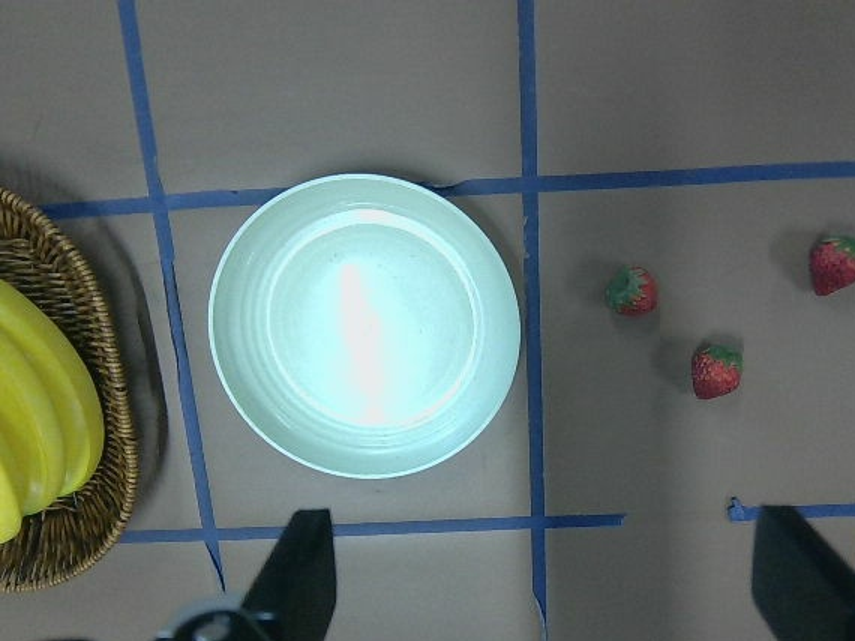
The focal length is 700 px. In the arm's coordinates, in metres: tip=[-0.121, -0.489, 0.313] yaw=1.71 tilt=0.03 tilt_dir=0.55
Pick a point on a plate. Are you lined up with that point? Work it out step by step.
Plate: pixel (365, 318)
Where the gripper would land: (515, 313)
Error right in the picture ≈ -0.098 m
Error up in the picture ≈ -0.005 m
Picture right, in the arm's axes = (cos(yaw), sin(yaw)) = (cos(1.71), sin(1.71)) = (-0.139, 0.990)
Picture up, in the arm's axes = (-sin(yaw), cos(yaw)) = (-0.990, -0.139)
Move = error right × picture right + error up × picture up = -0.098 × (-0.139, 0.990) + (-0.005) × (-0.990, -0.139) = (0.019, -0.096) m
Target = tip + move = (-0.121, -0.489) + (0.019, -0.096) = (-0.102, -0.585) m
Length of the move = √(0.019² + (-0.096)²) = 0.098 m
Lined up (within 0.02 m)? 0.098 ≥ 0.02, so no
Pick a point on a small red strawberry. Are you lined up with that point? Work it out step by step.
Small red strawberry: pixel (837, 258)
Where the gripper would land: (515, 313)
Error right in the picture ≈ 0.197 m
Error up in the picture ≈ 0.031 m
Picture right, in the arm's axes = (cos(yaw), sin(yaw)) = (cos(1.71), sin(1.71)) = (-0.139, 0.990)
Picture up, in the arm's axes = (-sin(yaw), cos(yaw)) = (-0.990, -0.139)
Move = error right × picture right + error up × picture up = 0.197 × (-0.139, 0.990) + 0.031 × (-0.990, -0.139) = (-0.058, 0.191) m
Target = tip + move = (-0.121, -0.489) + (-0.058, 0.191) = (-0.179, -0.298) m
Length of the move = √((-0.058)² + 0.191²) = 0.200 m
Lined up (within 0.02 m)? 0.200 ≥ 0.02, so no
